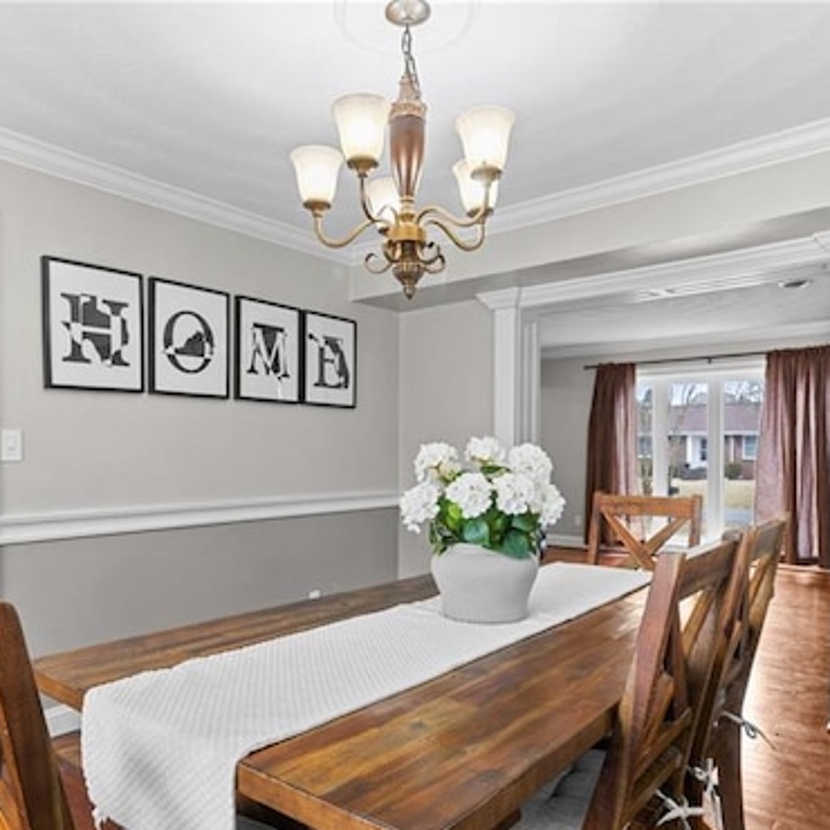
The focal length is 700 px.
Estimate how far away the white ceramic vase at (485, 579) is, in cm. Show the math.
Edge pixels: (430, 570), (538, 570)
Physical size ≈ 25.5 cm
Size in the image = 538 − 430 = 108 px
Depth = focal length × physical size / size in the image = 700 × 25.5 / 108 = 165.3 cm
